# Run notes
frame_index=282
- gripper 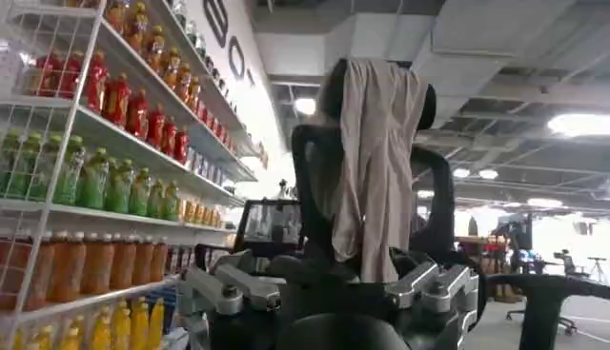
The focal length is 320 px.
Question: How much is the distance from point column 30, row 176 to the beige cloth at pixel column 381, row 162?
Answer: approx. 622 mm

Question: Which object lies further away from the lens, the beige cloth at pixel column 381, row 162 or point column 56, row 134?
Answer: point column 56, row 134

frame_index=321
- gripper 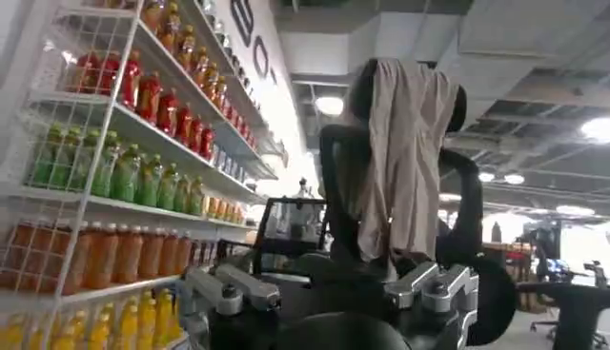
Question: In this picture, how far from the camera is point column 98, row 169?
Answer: approx. 613 mm

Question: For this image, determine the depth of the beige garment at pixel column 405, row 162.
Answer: approx. 466 mm

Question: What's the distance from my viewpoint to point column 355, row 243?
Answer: approx. 450 mm

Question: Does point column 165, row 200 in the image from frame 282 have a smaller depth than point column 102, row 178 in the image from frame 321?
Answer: nope

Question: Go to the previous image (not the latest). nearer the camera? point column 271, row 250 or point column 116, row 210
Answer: point column 116, row 210

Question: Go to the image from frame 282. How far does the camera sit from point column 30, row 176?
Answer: approx. 566 mm

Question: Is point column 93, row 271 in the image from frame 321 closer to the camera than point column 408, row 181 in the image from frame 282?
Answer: nope

